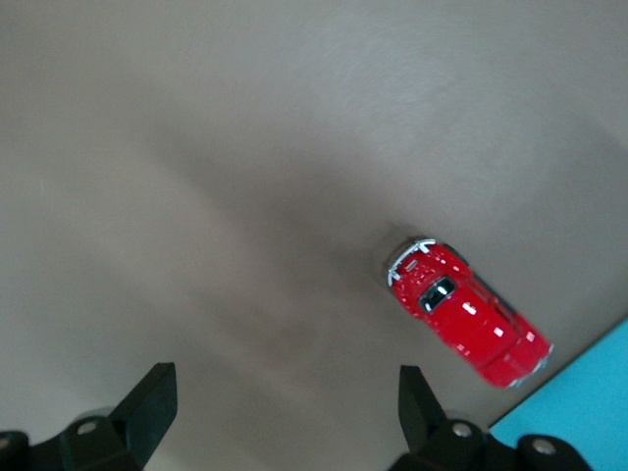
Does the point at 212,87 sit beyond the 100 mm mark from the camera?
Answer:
Yes.
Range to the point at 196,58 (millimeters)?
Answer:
228 mm.
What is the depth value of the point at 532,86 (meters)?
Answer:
0.212 m.
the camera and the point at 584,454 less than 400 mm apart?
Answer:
Yes.
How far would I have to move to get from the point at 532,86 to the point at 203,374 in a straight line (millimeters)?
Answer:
289 mm.
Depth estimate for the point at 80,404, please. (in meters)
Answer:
0.308 m.
